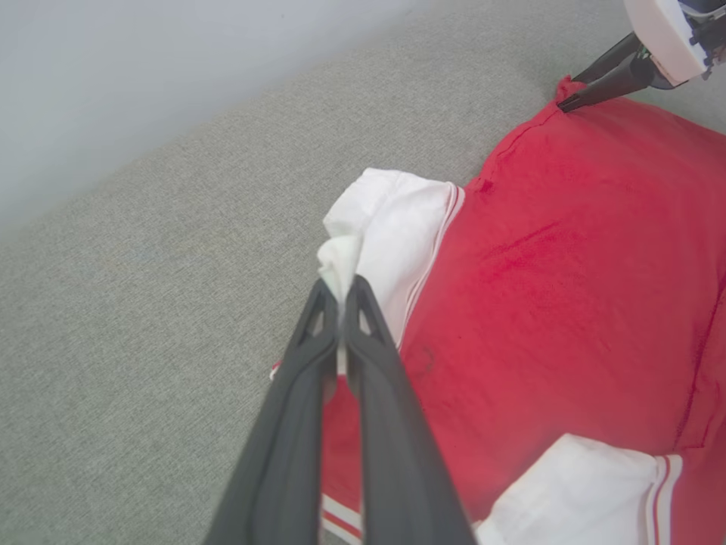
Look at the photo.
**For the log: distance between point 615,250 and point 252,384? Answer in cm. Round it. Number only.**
27

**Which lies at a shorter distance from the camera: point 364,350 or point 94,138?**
point 364,350

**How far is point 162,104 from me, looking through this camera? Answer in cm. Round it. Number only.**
45

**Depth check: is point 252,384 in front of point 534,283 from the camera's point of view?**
Yes

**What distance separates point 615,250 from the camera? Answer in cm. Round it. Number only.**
27

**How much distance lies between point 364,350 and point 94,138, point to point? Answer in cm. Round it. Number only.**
51

